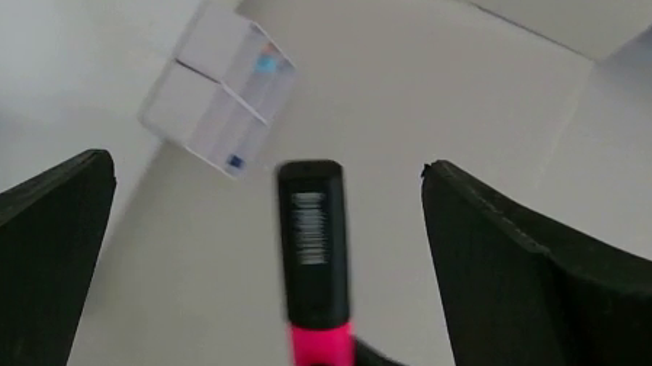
Query: sideways move needed to align with the pink highlighter at (312, 259)?
Result: right 0.6 inches
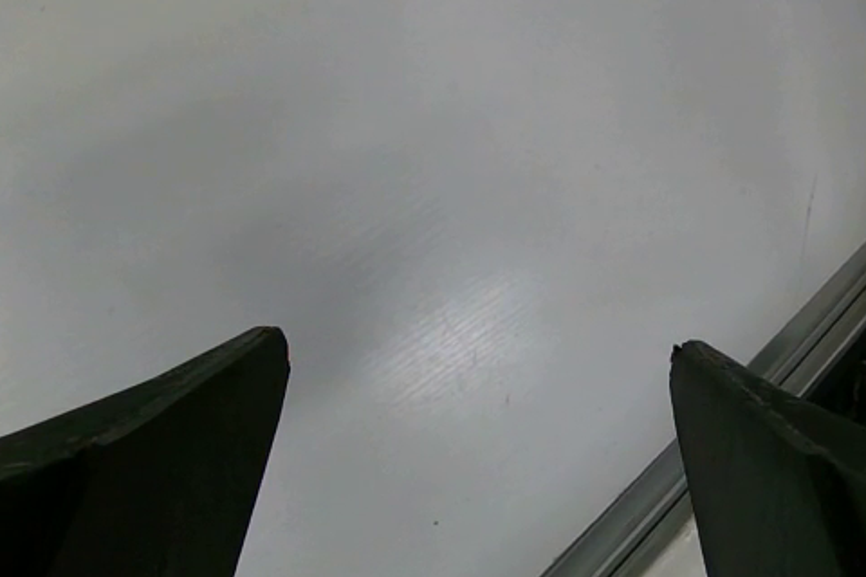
Query: sideways move needed to align with the metal rail at (646, 505)?
Result: right 4.0 inches
